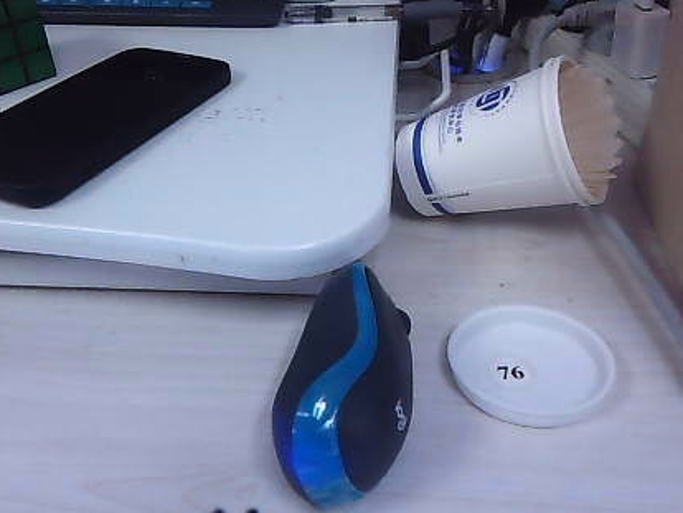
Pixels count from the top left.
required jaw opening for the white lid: 7 cm
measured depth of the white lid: 33 cm
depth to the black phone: 39 cm
